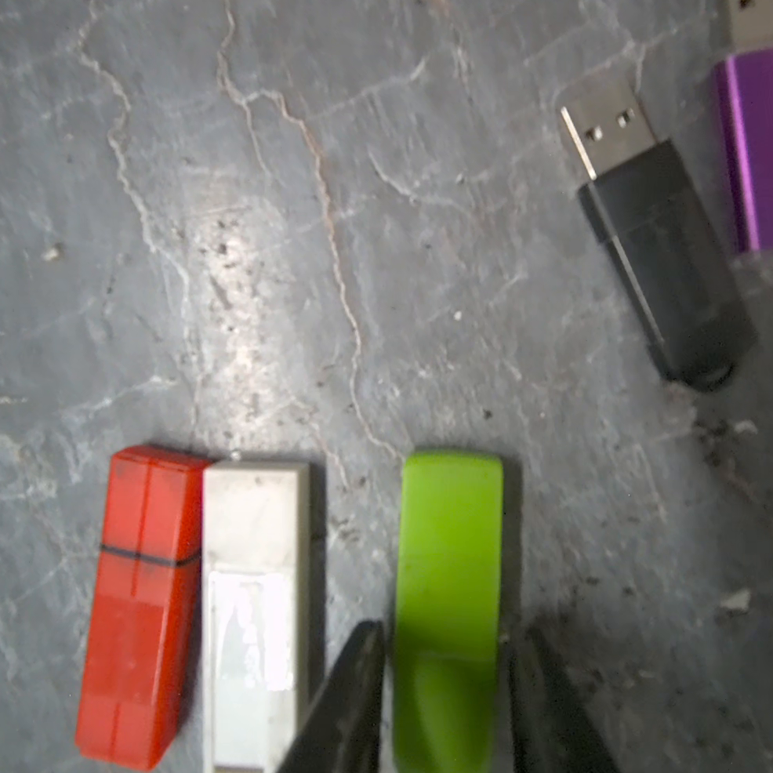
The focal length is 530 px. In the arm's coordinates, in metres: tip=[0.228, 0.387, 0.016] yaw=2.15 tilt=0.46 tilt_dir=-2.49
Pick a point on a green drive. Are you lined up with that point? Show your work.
Green drive: at (448, 528)
Where the gripper would land: (457, 648)
Gap right in the picture ≈ -0.002 m
Gap up in the picture ≈ 0.021 m
Picture right, in the arm's axes = (cos(yaw), sin(yaw)) = (cos(2.15), sin(2.15)) = (-0.547, 0.837)
Picture up, in the arm's axes = (-sin(yaw), cos(yaw)) = (-0.837, -0.547)
Move = gap right × picture right + gap up × picture up = -0.002 × (-0.547, 0.837) + 0.021 × (-0.837, -0.547) = (-0.016, -0.013) m
Goal = tip + move = (0.228, 0.387) + (-0.016, -0.013) = (0.212, 0.374) m
Length of the move = √((-0.016)² + (-0.013)²) = 0.021 m
Lined up (within 0.02 m)? 0.021 ≥ 0.02, so no
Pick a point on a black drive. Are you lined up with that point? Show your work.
Black drive: at (666, 259)
Where the gripper would land: (457, 648)
Gap right in the picture ≈ 0.035 m
Gap up in the picture ≈ 0.064 m
Picture right, in the arm's axes = (cos(yaw), sin(yaw)) = (cos(2.15), sin(2.15)) = (-0.547, 0.837)
Picture up, in the arm's axes = (-sin(yaw), cos(yaw)) = (-0.837, -0.547)
Move = gap right × picture right + gap up × picture up = 0.035 × (-0.547, 0.837) + 0.064 × (-0.837, -0.547) = (-0.073, -0.006) m
Goal = tip + move = (0.228, 0.387) + (-0.073, -0.006) = (0.155, 0.381) m
Length of the move = √((-0.073)² + (-0.006)²) = 0.073 m
Lined up (within 0.02 m)? 0.073 ≥ 0.02, so no
